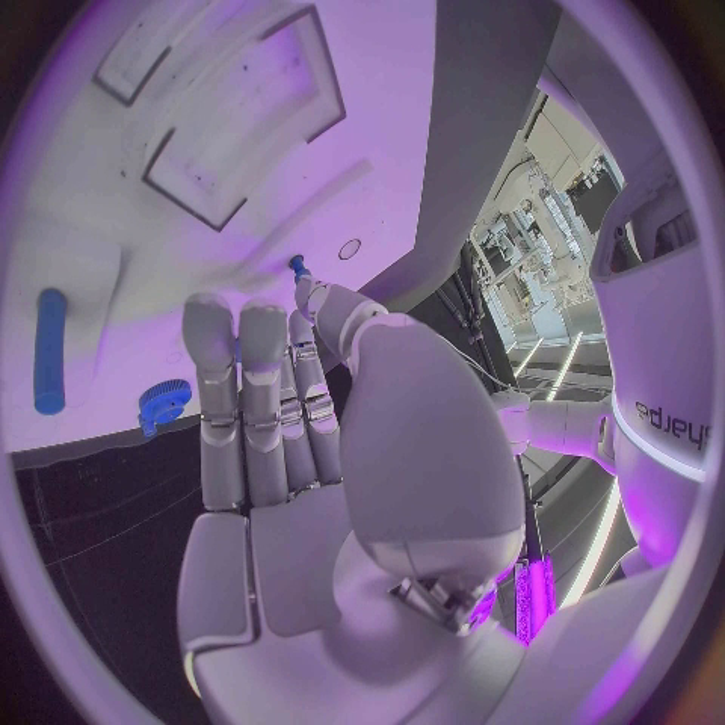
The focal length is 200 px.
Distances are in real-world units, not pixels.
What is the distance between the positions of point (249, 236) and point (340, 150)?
0.217 ft

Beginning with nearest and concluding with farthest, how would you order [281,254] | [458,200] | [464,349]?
[281,254] → [458,200] → [464,349]

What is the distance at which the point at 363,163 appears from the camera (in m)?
0.11

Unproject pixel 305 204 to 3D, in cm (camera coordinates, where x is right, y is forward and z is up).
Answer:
(-3.0, 10.9, 7.7)

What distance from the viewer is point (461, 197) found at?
0.21 meters

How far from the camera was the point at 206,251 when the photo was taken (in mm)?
92

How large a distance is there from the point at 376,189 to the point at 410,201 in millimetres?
54

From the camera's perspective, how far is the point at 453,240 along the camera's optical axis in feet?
1.09

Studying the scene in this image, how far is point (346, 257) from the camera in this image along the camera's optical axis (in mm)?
185

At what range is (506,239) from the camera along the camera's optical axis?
2.53m

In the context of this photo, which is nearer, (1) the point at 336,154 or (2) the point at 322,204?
(1) the point at 336,154

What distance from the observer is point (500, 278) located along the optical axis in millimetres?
2564

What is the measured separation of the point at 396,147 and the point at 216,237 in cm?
12.2

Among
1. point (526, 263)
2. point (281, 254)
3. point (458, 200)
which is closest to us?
point (281, 254)

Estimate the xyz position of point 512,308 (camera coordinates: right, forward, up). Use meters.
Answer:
(2.628, 2.754, 0.707)

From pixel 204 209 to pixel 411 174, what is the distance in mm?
149

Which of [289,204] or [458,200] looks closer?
[289,204]

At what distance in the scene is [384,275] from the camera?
0.29m

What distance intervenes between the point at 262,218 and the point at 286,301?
0.282 feet

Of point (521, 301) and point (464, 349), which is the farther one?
point (521, 301)

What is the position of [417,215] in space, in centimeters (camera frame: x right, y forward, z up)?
(6.9, 19.6, 12.9)

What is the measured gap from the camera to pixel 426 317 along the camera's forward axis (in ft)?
2.21

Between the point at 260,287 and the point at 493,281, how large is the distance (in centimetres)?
339.2
